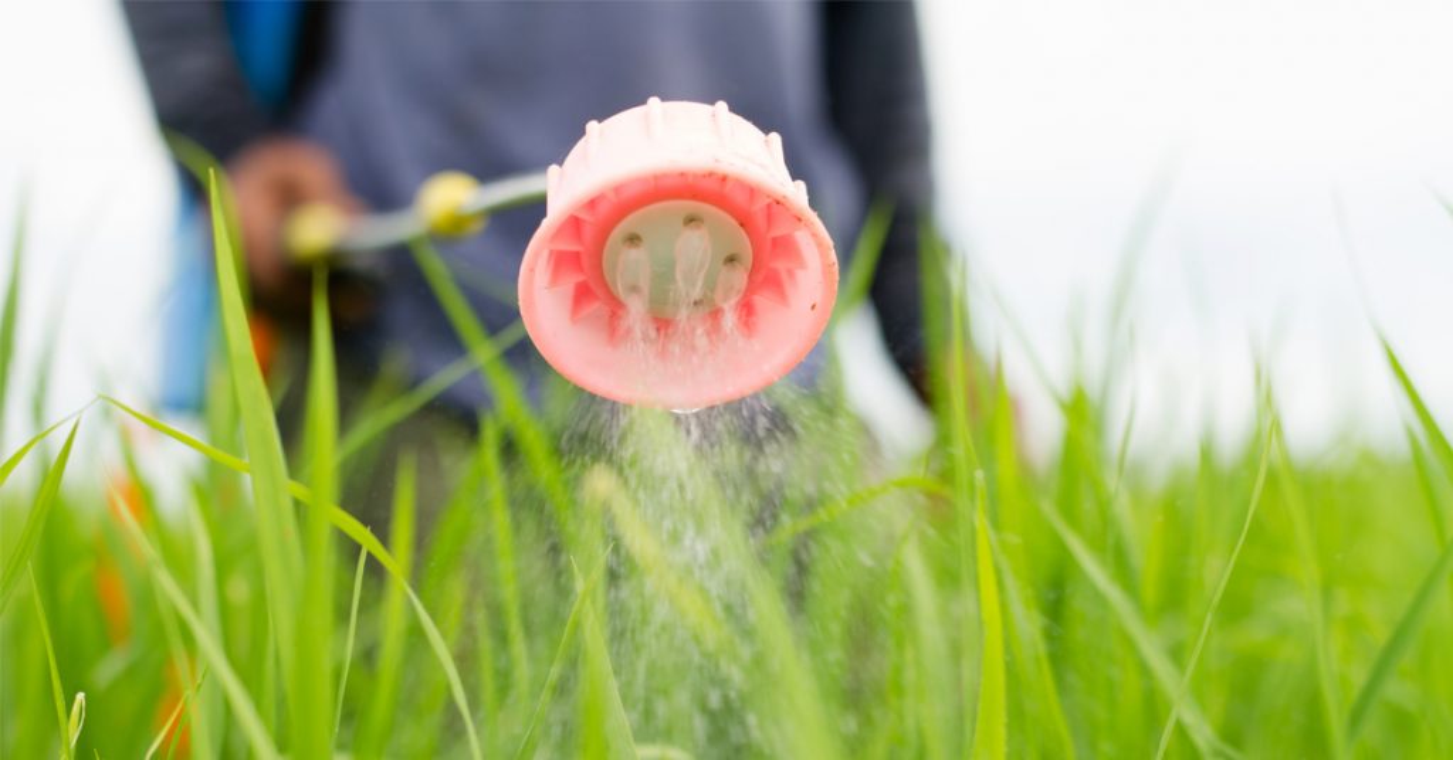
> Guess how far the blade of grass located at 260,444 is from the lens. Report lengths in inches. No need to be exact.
17 inches
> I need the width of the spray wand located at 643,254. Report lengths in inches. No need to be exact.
3 inches
